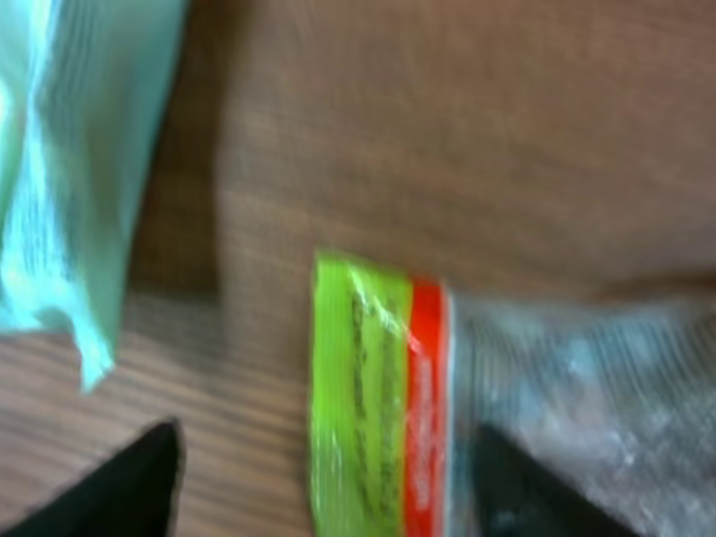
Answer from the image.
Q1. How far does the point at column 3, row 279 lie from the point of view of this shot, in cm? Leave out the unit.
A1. 9.6

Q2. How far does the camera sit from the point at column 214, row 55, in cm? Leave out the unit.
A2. 12.1

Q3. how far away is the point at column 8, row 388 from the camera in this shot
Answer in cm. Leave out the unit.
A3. 12.9

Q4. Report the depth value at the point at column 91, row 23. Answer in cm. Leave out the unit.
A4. 8.7

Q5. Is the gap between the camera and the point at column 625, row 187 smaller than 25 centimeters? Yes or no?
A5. yes

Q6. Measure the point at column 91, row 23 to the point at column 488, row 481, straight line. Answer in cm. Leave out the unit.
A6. 11.1

